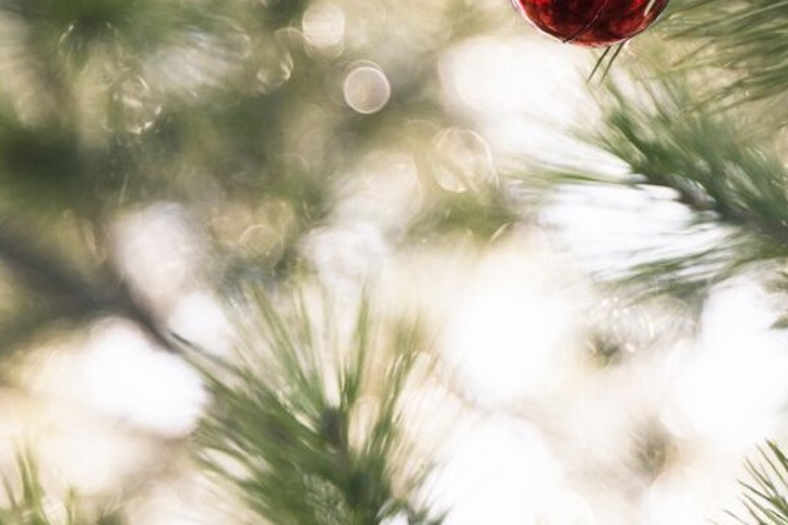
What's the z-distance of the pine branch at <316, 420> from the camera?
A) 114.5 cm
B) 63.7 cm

B

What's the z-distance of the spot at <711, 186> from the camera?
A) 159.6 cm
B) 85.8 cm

B

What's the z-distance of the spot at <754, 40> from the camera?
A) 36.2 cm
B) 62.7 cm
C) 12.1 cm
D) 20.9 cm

B

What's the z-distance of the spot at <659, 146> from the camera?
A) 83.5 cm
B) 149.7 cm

A

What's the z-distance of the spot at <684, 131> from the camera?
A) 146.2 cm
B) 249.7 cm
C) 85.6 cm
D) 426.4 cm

C

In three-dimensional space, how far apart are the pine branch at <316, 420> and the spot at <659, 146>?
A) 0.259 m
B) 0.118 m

A

